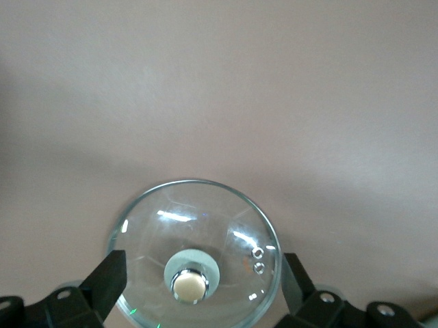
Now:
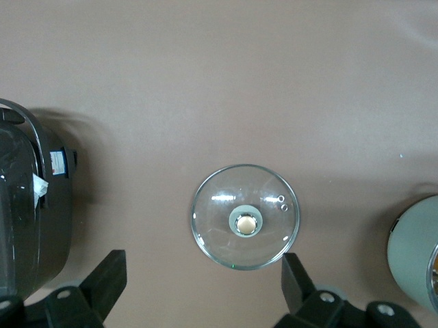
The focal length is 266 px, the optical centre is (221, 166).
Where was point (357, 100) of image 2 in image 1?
[419, 130]
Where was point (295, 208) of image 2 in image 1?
[275, 268]
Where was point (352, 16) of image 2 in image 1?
out of view
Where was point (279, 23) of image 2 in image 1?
out of view
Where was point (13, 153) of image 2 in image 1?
out of view
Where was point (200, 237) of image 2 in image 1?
hidden
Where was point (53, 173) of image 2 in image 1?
out of view
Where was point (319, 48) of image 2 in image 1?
[387, 28]
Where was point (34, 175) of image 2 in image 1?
out of view
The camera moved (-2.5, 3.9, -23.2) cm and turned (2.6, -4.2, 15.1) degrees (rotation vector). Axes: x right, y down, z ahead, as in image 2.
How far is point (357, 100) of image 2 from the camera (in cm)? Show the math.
Match in image 1: (419, 130)
Lens distortion: small
With the camera's turn undone = (419, 130) rotated by (-2.6, 4.2, -15.1) degrees = (433, 85)
Parallax in x = 433 - 357 = 76 px
Pixels from centre = 433 - 221 = 212 px
Depth = (focal length * move right - pixels from centre * move ahead) / parallax = (266 * (-2.5) - 212 * (-23.2)) / 76 = (-665 - (-4918.4)) / 76 = 4253.4 / 76 = 56.0 cm
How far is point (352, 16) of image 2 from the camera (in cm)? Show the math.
Match in image 1: out of view, so can't triangulate
Depth by eye ≈ 55.2 cm
